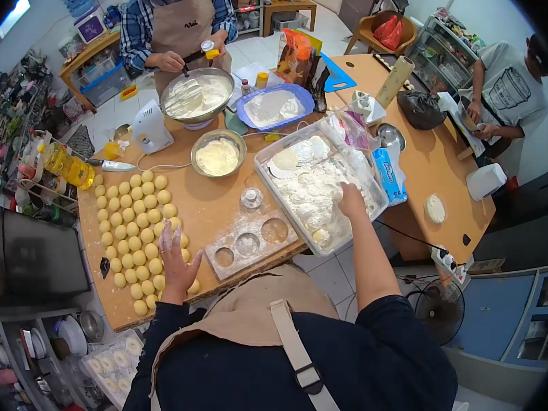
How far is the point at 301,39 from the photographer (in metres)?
0.55

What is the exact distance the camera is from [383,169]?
618 mm

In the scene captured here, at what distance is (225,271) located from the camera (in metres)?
0.57

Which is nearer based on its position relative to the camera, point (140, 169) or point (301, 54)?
point (301, 54)

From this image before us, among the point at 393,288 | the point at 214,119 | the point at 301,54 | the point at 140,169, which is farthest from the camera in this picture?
the point at 214,119

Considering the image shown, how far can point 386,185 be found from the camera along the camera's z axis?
0.61 m

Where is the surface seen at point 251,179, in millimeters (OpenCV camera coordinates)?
(-70, -84, 665)

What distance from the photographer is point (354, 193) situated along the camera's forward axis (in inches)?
20.98

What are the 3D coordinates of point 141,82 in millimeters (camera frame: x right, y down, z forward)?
(-1450, -1402, 1705)

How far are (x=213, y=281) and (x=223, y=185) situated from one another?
0.30m

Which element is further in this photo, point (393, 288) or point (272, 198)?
point (272, 198)

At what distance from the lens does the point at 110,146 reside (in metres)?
0.64

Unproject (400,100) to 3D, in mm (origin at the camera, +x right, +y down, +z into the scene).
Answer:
(601, -501, 777)

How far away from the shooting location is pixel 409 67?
1.647 ft

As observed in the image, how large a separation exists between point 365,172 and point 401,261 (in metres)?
0.90

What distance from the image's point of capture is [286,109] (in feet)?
2.27

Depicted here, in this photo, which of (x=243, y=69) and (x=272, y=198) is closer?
(x=272, y=198)

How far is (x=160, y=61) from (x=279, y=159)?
55.1 centimetres

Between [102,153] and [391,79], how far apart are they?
3.790 ft

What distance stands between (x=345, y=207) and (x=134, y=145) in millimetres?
788

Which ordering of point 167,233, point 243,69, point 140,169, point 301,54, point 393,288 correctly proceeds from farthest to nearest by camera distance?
point 243,69, point 140,169, point 301,54, point 167,233, point 393,288

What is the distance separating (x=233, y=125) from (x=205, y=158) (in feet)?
0.55

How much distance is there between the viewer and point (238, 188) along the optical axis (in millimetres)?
649
